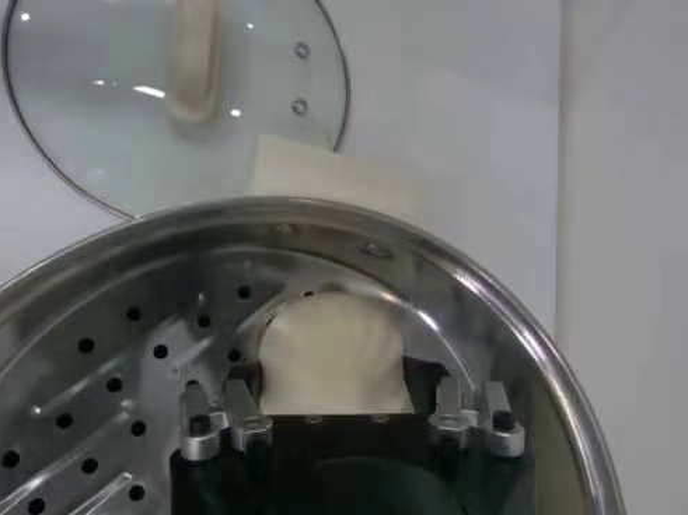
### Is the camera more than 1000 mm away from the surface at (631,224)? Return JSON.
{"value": false}

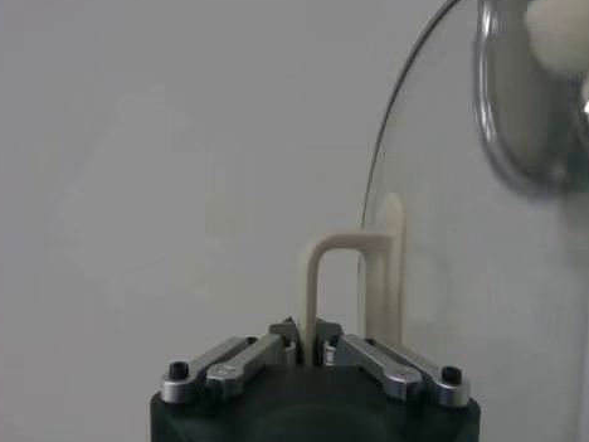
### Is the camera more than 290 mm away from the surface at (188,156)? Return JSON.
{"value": true}

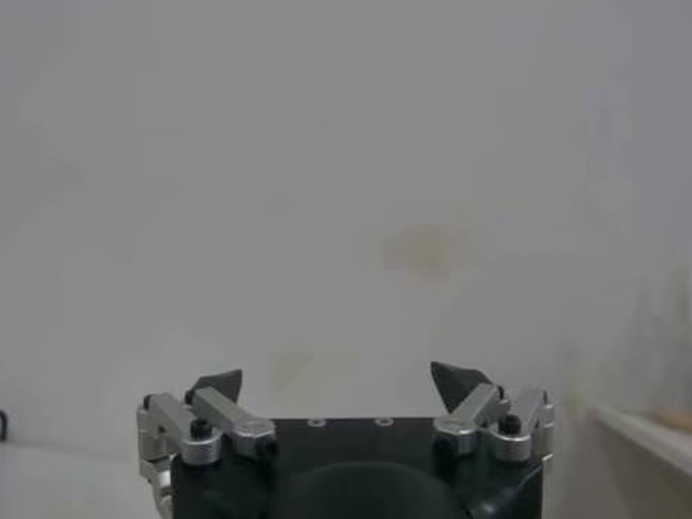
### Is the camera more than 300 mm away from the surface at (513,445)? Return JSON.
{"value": false}

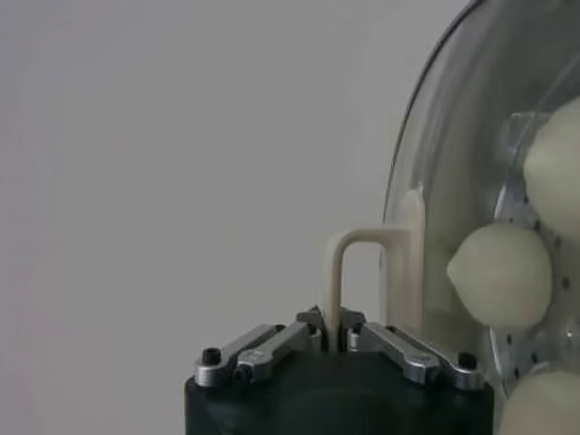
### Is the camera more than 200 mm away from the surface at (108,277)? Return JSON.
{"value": true}

